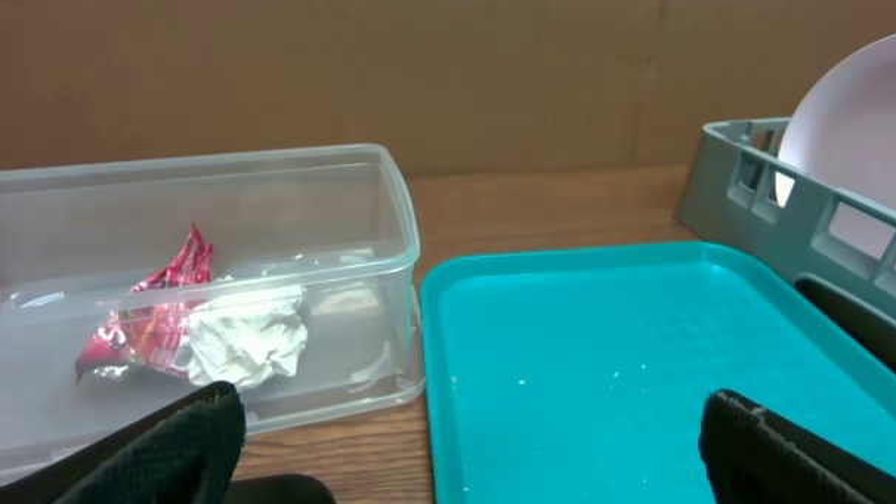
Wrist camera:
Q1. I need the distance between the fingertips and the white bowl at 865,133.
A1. Approximately 17.2 inches.

